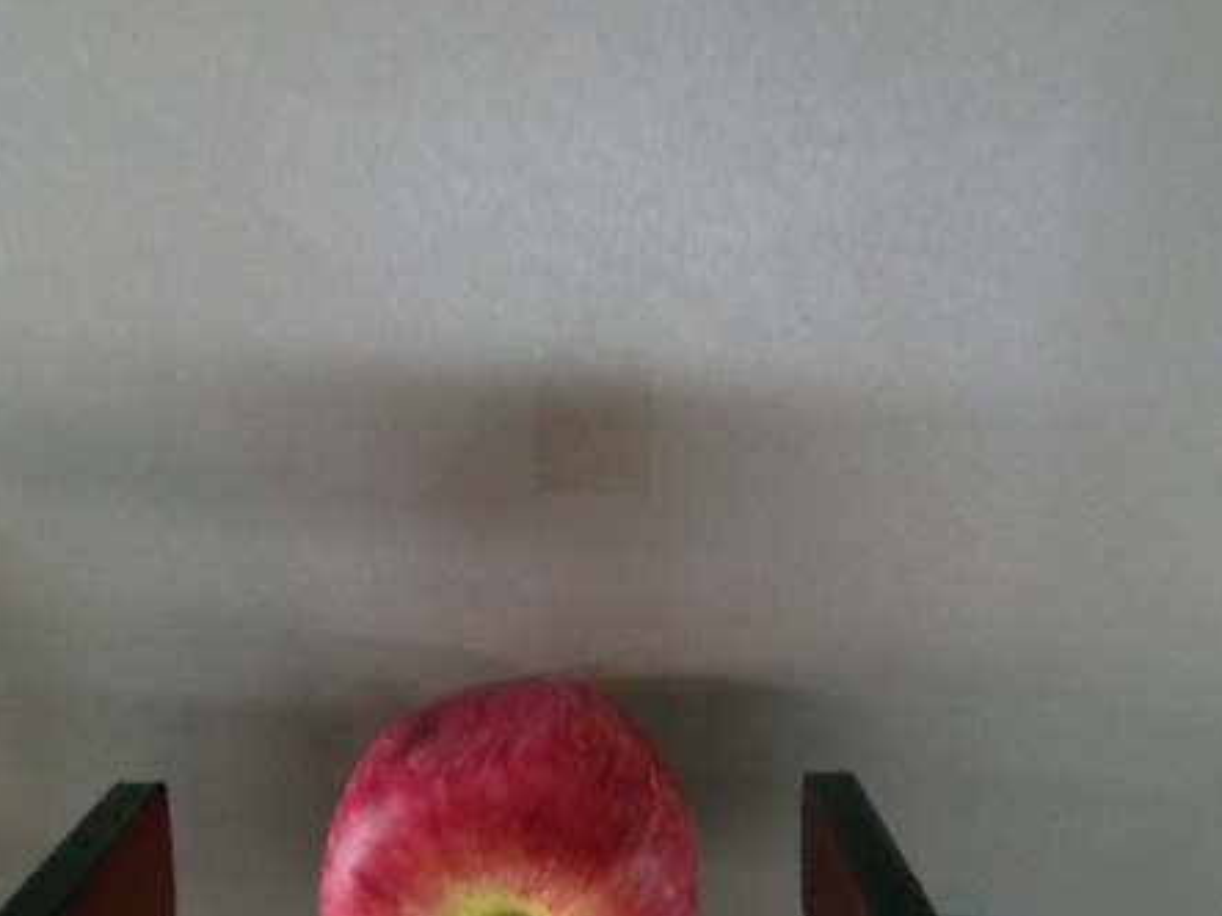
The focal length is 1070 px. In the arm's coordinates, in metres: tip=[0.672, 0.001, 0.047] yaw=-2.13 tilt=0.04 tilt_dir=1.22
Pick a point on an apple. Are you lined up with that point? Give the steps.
Apple: pixel (511, 853)
Where the gripper would land: (502, 759)
Offset right in the picture: about 0.002 m
Offset up in the picture: about -0.012 m
Picture right, in the arm's axes = (cos(yaw), sin(yaw)) = (cos(-2.13), sin(-2.13)) = (-0.531, -0.848)
Picture up, in the arm's axes = (-sin(yaw), cos(yaw)) = (0.848, -0.531)
Move = offset right * picture right + offset up * picture up = 0.002 * (-0.531, -0.848) + (-0.012) * (0.848, -0.531) = (-0.011, 0.005) m
New position = tip + move = (0.672, 0.001) + (-0.011, 0.005) = (0.661, 0.006) m
Length of the move = sqrt((-0.011)^2 + 0.005^2) = 0.012 m
Lined up (within 0.02 m)? 0.012 < 0.02, so yes
